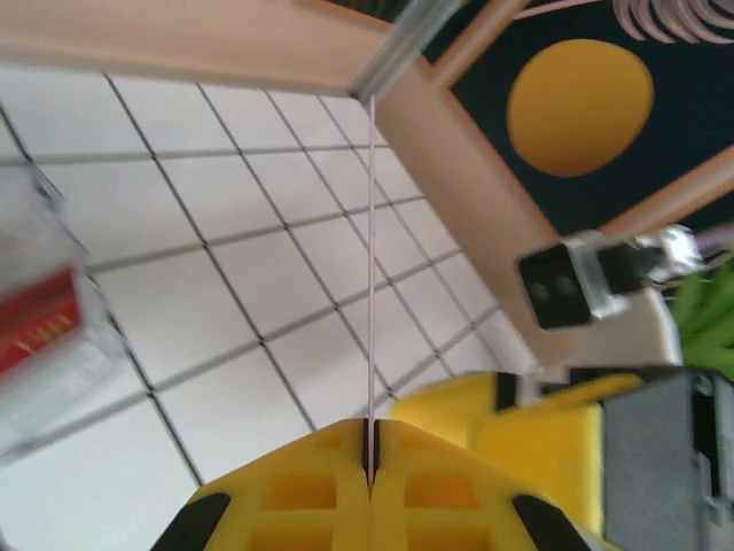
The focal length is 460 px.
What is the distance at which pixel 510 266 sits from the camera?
70.6 cm

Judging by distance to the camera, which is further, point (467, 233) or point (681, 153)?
point (467, 233)

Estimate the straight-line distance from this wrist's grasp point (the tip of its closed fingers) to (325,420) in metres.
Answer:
0.304

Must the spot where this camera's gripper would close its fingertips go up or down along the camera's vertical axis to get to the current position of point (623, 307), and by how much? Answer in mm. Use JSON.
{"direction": "up", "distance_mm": 21}

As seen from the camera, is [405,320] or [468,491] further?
[405,320]

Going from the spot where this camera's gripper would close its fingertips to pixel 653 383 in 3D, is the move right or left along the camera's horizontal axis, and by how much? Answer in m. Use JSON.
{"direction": "right", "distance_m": 0.086}

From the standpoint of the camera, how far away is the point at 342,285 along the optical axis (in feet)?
1.588

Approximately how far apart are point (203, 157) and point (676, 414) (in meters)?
0.438

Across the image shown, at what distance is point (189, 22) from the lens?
0.479 m

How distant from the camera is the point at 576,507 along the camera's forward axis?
0.396ft

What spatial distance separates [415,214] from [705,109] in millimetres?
371

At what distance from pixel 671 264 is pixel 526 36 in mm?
545

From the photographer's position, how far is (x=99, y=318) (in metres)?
0.312

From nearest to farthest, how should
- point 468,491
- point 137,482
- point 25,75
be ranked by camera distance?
point 468,491, point 137,482, point 25,75

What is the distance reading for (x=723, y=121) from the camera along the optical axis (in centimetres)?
52.7

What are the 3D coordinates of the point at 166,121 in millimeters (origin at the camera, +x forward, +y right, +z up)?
(447, -197, 156)

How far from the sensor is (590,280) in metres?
0.200

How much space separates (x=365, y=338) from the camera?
0.465m

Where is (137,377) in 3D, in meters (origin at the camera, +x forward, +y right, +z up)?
(0.308, -0.156, -0.068)

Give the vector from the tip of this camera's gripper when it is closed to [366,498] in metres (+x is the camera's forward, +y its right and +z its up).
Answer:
(-0.031, -0.001, 0.004)

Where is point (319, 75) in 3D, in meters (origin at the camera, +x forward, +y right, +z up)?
(0.688, -0.069, 0.309)

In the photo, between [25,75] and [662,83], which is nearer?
[25,75]

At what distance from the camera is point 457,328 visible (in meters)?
0.574

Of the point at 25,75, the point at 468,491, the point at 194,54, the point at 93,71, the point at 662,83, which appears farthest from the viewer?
the point at 662,83

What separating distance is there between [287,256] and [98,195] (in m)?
0.172

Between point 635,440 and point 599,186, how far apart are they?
572 mm

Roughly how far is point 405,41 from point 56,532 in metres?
0.725
